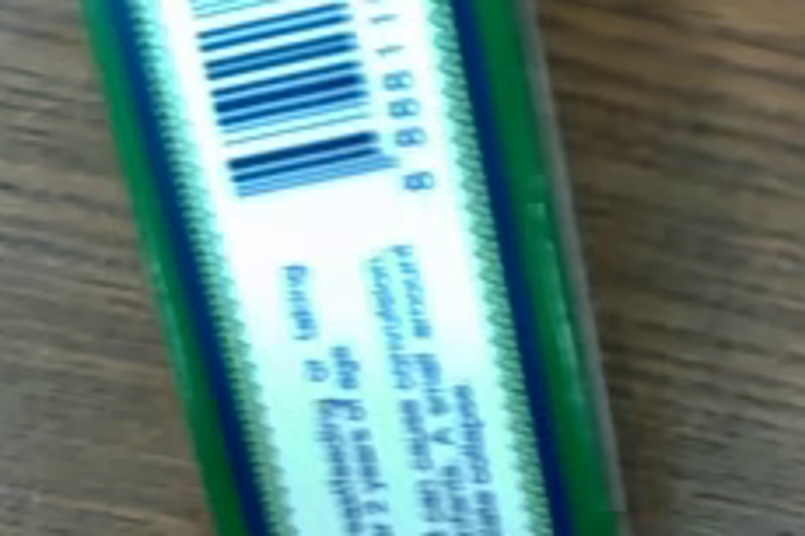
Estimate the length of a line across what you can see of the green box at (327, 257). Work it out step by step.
True size: about 2.6 cm
Edge pixels: (163, 298), (564, 199)
Apparent size = sqrt((564 - 163)^2 + (298 - 199)^2) = 413 px
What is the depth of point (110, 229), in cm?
10.3
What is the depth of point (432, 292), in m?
0.070
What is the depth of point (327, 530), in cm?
7.4
